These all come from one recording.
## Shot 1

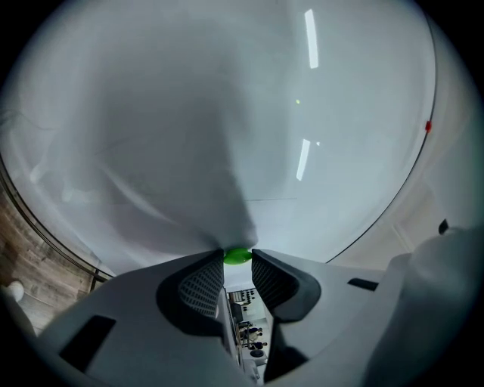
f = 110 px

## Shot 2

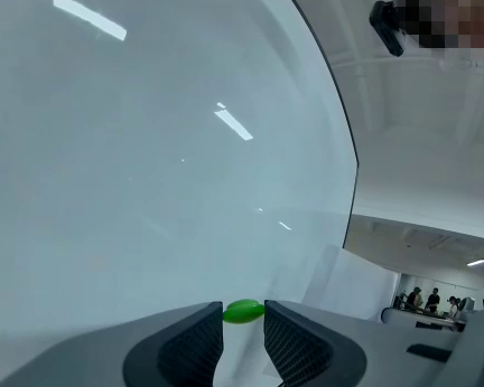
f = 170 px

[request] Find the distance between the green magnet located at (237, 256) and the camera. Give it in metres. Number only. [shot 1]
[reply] 0.109
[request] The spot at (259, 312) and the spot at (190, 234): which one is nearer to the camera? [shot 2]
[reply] spot at (259, 312)
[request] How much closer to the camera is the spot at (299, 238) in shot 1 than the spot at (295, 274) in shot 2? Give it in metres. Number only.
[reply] 0.163
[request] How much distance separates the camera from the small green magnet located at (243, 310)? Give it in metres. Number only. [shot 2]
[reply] 0.098
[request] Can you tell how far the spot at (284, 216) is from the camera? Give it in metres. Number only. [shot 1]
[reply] 0.085
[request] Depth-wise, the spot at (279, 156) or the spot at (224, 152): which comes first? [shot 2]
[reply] spot at (224, 152)
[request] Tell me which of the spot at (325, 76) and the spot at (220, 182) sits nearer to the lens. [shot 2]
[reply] spot at (220, 182)
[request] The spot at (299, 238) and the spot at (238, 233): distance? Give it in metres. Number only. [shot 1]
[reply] 0.080
